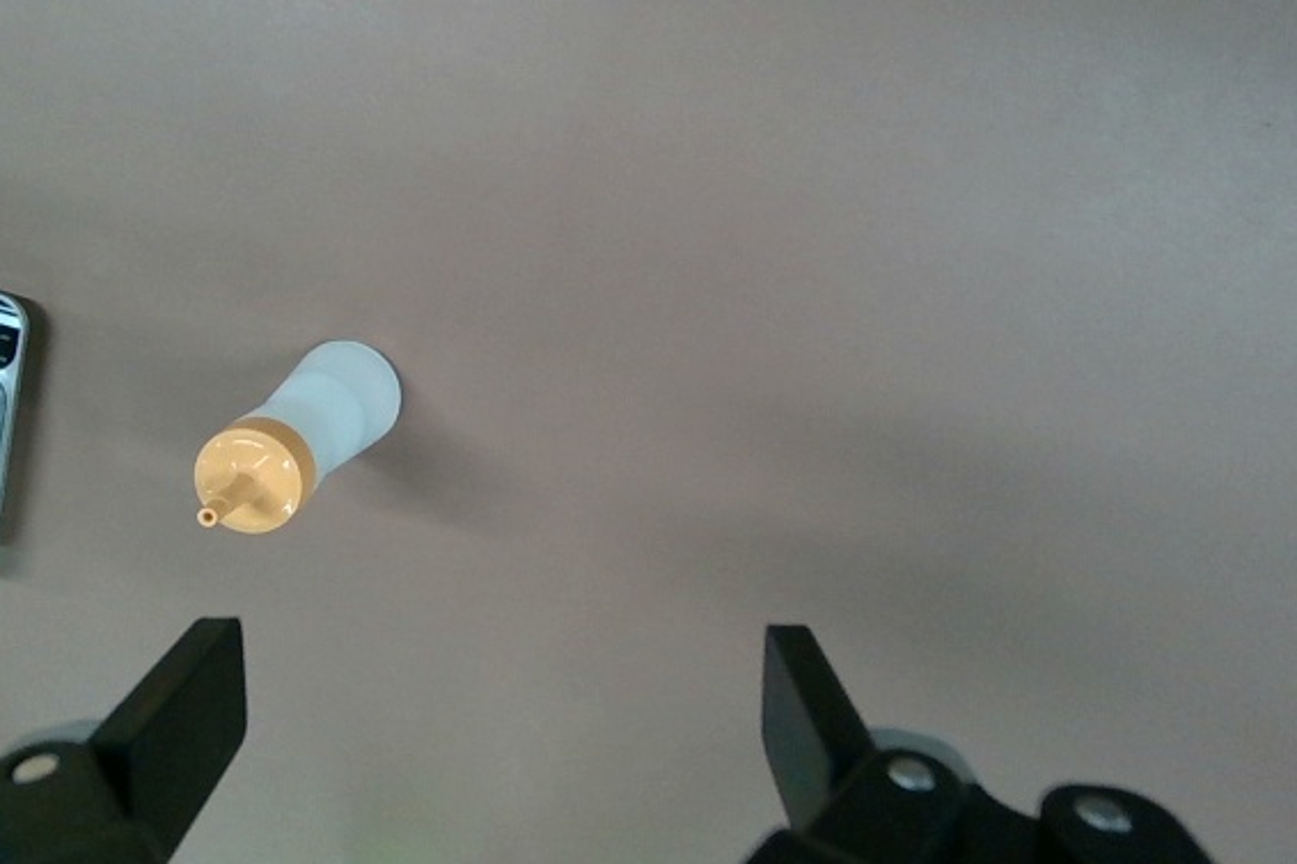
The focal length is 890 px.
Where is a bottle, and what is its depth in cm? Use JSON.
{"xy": [337, 406], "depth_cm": 49.0}
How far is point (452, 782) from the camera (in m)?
0.624
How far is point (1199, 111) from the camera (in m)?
0.509
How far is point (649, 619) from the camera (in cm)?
59.1
